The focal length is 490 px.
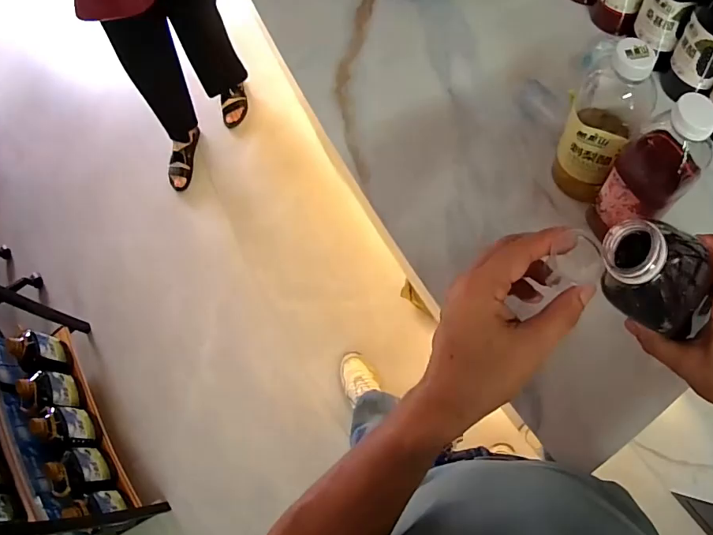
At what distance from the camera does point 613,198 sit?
459mm

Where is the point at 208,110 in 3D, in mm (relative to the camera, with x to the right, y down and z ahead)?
(-565, -536, 1659)

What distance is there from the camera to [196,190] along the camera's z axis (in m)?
1.64

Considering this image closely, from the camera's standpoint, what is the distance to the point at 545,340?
0.921 ft

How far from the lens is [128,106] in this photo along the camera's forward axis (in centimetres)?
140.8

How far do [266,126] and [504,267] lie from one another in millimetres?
1495

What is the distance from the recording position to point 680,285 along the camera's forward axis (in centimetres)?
29.2

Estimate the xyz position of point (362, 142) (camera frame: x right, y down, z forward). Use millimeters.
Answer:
(5, -168, 646)

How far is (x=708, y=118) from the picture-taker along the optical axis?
0.30m

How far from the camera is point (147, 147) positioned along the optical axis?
1445mm

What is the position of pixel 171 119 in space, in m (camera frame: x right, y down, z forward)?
(-0.664, -0.469, 1.548)

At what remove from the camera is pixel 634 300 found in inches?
11.32

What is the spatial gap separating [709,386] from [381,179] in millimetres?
453

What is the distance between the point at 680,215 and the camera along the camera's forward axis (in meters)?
0.55
